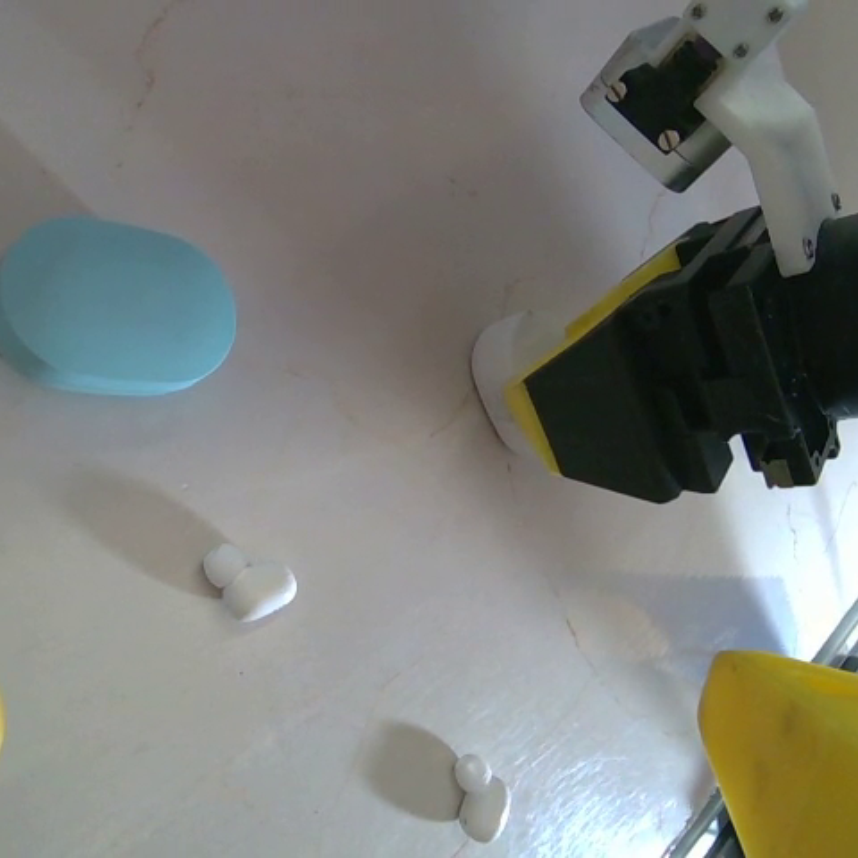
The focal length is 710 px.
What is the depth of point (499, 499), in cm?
27.8
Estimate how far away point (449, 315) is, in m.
0.275
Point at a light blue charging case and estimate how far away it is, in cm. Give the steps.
Location: (115, 304)
Edges: (93, 393), (130, 226)
Size in the image = sqrt((130 - 93)^2 + (393 - 226)^2) = 171 px
Actual size ≈ 4.2 cm
Depth = focal length * actual size / size in the image = 710 * 4.2 / 171 = 17.4 cm
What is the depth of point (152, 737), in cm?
18.4
